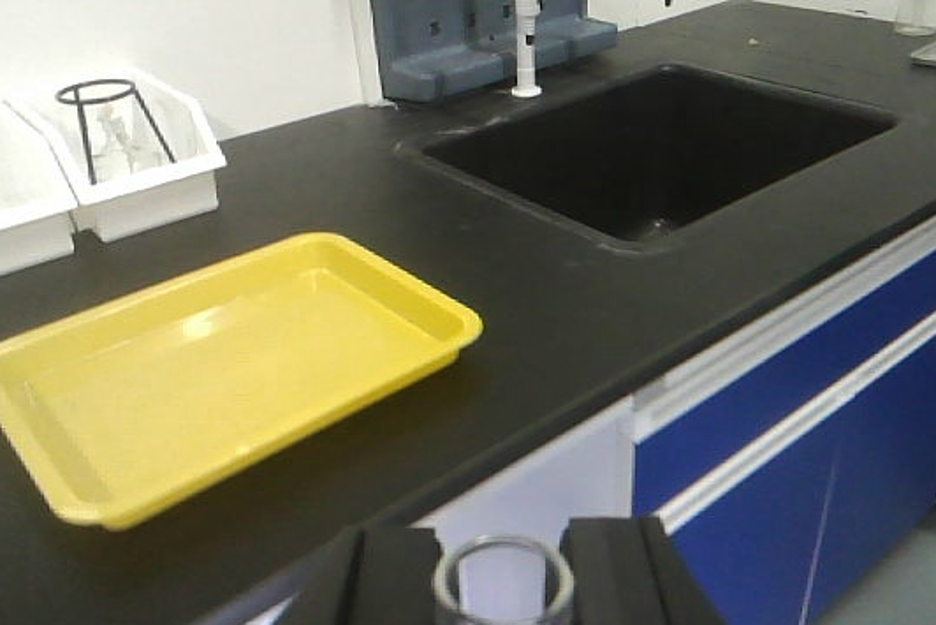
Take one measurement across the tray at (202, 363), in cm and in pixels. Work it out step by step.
Actual size ≈ 33.6 cm
Endpoints: (20, 457), (393, 266)
Size in pixels = √((393 - 20)² + (457 - 266)²) = 419 px
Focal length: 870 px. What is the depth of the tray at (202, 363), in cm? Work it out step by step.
Distance from the camera = focal length × actual size / size in pixels = 870 × 33.6 / 419 = 69.8 cm
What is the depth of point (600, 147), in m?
1.351
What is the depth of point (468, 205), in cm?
97.6
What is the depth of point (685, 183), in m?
1.430
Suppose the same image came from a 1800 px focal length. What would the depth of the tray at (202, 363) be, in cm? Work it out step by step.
Distance from the camera = focal length × actual size / size in pixels = 1800 × 33.6 / 419 = 144.3 cm
